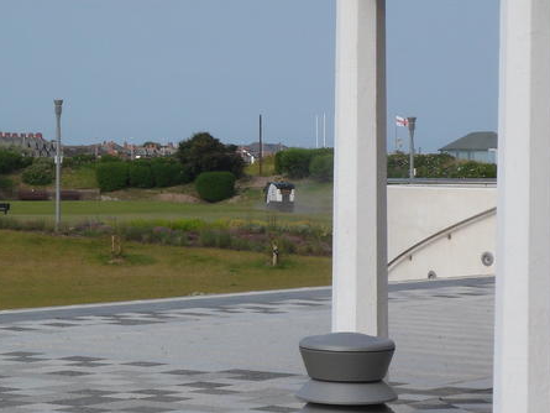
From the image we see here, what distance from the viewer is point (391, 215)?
35495 millimetres

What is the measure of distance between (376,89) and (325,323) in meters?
9.04

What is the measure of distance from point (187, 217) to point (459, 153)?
2781 cm

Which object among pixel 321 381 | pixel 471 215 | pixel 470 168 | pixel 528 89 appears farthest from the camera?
pixel 470 168

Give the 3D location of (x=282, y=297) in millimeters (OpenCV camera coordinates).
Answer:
(114, 1424, 23217)

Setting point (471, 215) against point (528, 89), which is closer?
point (528, 89)

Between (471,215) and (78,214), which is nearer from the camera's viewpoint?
(471,215)

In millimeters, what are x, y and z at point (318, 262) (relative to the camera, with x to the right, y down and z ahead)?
(1077, 1402, 36945)

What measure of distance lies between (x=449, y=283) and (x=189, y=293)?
17.5 feet

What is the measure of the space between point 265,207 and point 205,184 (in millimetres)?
9486

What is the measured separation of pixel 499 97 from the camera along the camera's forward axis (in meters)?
8.40

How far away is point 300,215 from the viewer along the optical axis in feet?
181

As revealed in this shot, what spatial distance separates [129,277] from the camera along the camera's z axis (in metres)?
32.9

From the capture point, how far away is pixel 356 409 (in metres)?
4.57

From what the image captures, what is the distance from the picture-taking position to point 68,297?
26639 mm

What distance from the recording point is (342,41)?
416 inches

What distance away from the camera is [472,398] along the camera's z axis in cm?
1290

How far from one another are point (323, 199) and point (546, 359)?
4993 centimetres

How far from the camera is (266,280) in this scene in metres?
32.4

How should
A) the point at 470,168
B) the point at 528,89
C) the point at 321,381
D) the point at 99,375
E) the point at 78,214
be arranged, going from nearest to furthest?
the point at 321,381, the point at 528,89, the point at 99,375, the point at 78,214, the point at 470,168

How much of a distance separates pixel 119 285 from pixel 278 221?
17.0 metres

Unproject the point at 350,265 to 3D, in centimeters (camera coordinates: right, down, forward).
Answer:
(54, 42, 1072)

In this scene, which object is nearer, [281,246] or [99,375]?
[99,375]
